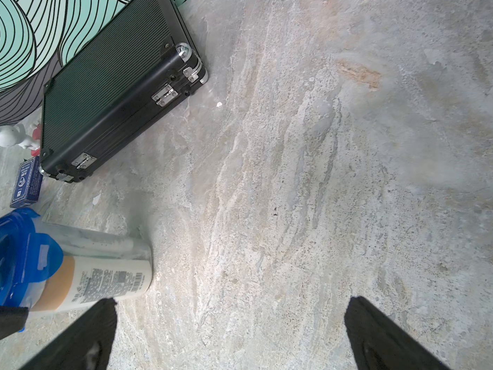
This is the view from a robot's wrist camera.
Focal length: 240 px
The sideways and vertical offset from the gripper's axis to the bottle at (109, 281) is 0.120 metres left and 0.110 metres down.
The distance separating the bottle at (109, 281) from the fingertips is 0.195 metres.
